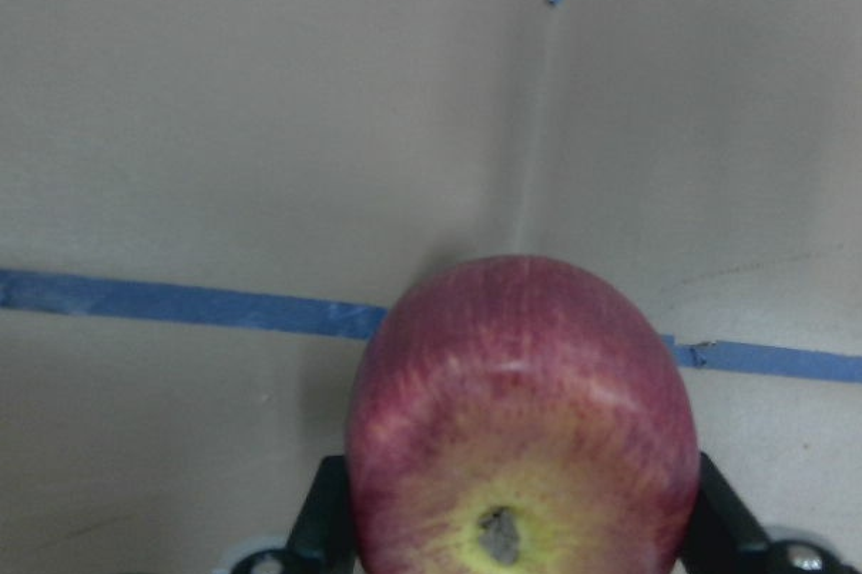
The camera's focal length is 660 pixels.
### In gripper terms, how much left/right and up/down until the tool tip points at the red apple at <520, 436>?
right 0 centimeters, up 2 centimeters

